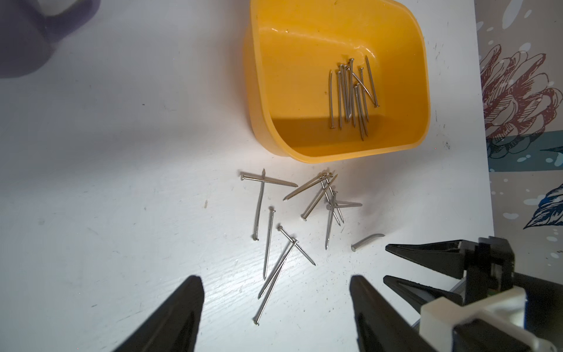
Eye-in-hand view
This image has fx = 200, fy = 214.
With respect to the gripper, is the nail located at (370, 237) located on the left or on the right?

right

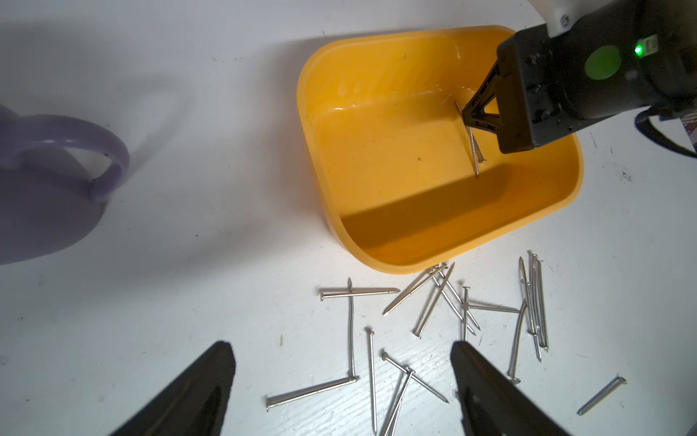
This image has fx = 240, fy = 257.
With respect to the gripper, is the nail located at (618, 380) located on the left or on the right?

right

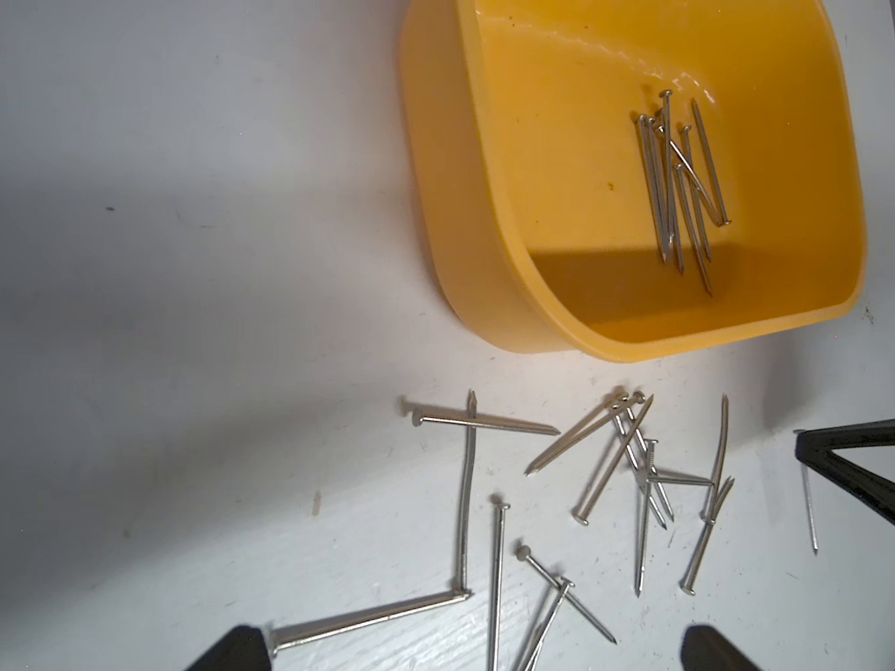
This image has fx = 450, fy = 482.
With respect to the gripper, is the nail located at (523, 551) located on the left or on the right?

right

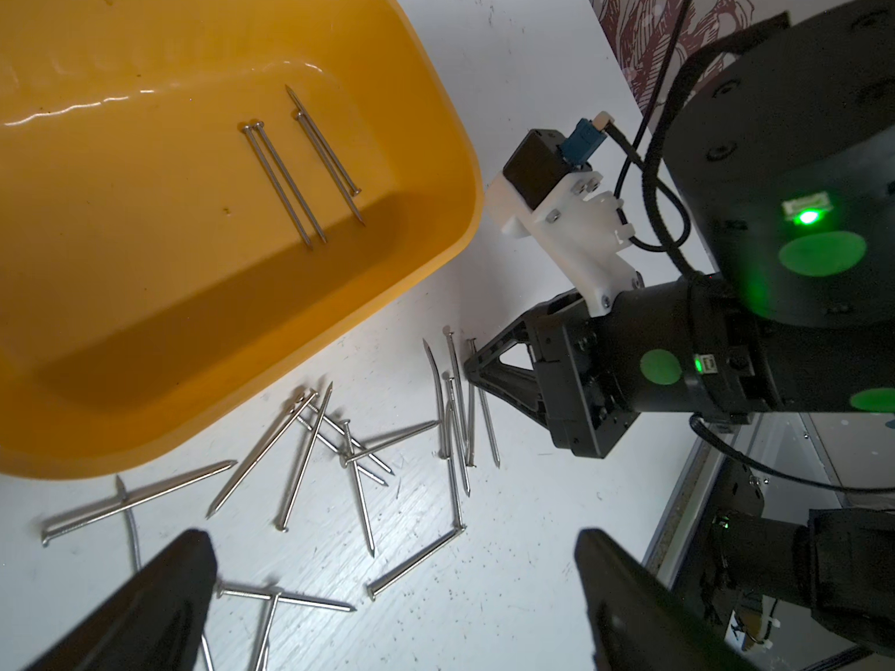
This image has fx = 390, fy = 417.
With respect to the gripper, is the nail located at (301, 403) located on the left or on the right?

left

